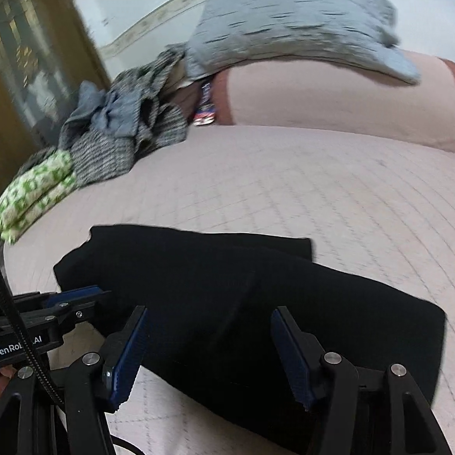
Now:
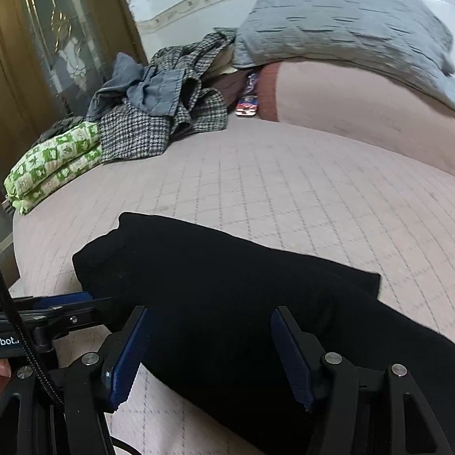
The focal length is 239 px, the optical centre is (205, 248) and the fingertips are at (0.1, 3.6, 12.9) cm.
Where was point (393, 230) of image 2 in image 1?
[336, 201]
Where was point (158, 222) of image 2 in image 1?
[124, 230]
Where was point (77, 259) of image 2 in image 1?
[58, 271]
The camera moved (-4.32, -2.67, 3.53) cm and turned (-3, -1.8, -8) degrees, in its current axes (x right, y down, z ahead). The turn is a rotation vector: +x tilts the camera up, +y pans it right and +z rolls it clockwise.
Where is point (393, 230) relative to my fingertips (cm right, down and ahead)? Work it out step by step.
Same point in image 1: (336, 201)
Lens distortion: too large to triangulate
Depth ≈ 22.1 cm
Right of the camera ≈ 22.5 cm
Down from the camera ≈ -2.2 cm
Offset = (right, down, depth) - fingertips = (22.5, -2.2, 22.1) - (0.1, 3.6, 12.9) = (22.4, -5.8, 9.2) cm
Between the fingers? no
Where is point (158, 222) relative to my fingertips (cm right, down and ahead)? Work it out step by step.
Same point in image 1: (124, 230)
Lens distortion: too large to triangulate
Depth ≈ 26.3 cm
Right of the camera = (x - centre x) × depth / focal length = (158 - 205) × 26.3 / 239 = -5.2 cm
Down from the camera = (y - centre y) × depth / focal length = (222 - 248) × 26.3 / 239 = -2.9 cm
Offset = (right, down, depth) - fingertips = (-5.2, -2.9, 26.3) - (0.1, 3.6, 12.9) = (-5.3, -6.5, 13.4) cm
Between the fingers? no
